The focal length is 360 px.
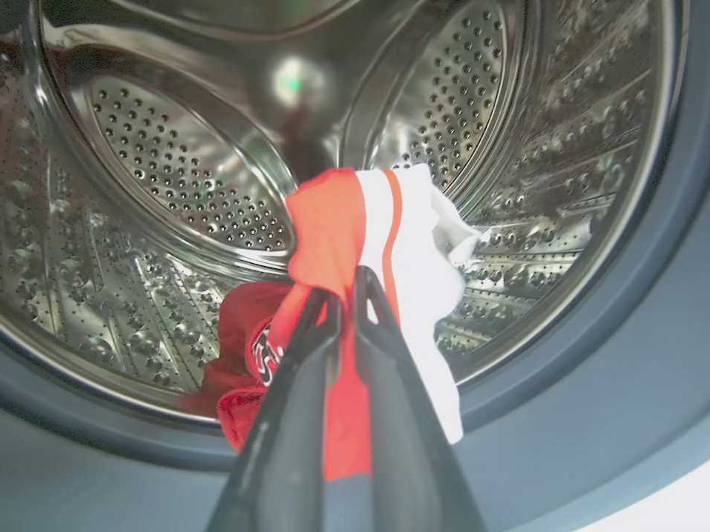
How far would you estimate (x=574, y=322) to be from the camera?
0.197 meters

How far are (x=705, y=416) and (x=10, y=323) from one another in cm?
30.1

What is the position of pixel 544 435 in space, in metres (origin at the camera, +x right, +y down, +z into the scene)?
(0.095, 0.085, 0.183)

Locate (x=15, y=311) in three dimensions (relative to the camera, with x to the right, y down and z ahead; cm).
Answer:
(-17.3, 2.3, 18.0)

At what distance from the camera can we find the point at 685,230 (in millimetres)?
138

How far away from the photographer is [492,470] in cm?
19.1

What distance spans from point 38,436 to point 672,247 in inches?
11.27

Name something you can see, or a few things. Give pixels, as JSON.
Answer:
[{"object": "red-and-white garment", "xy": [393, 244]}, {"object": "steel drum", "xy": [179, 162]}]

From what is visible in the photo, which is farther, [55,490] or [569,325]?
[569,325]

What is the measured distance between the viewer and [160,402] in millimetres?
228

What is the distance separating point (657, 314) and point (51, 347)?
29.6 centimetres

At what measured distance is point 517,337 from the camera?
0.235m

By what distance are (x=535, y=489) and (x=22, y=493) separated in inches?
8.74

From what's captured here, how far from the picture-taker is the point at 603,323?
0.582ft

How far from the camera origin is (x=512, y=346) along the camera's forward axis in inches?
9.22

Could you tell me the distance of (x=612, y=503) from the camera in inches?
5.92

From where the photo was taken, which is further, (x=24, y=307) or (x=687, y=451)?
(x=24, y=307)
